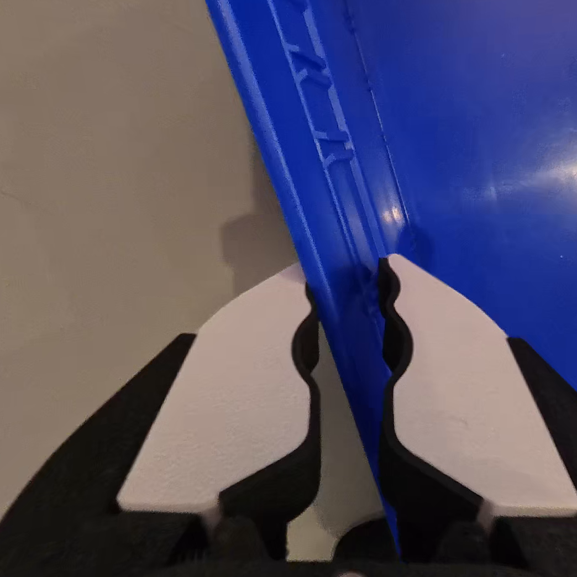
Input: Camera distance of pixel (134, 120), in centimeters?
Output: roughly 23.1 cm
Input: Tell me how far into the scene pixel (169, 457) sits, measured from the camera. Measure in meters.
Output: roughly 0.073 m
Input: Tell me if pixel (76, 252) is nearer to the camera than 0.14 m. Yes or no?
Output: no
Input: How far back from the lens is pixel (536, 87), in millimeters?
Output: roughly 159 mm
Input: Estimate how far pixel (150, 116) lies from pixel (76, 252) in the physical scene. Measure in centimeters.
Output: roughly 9.1 cm
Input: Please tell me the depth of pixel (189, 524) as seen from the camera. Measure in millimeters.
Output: roughly 64 mm
